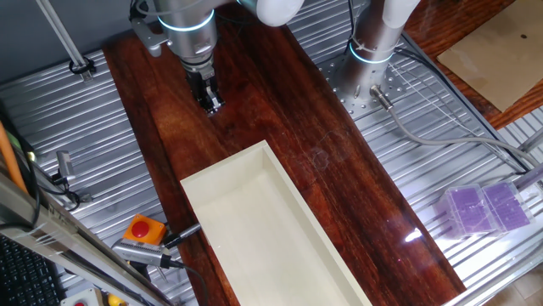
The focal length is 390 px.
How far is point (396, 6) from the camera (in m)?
0.894
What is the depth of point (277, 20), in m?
0.648
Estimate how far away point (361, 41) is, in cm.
104.1
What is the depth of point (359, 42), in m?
1.050
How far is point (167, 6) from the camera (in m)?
0.642
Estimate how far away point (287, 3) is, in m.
0.632
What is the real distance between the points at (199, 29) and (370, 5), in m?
0.468
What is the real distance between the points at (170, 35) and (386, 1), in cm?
49.7
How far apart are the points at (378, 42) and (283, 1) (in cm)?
47.3
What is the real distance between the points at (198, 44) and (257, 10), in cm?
14.7
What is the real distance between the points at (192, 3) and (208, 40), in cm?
9.5
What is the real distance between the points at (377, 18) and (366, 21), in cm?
3.8
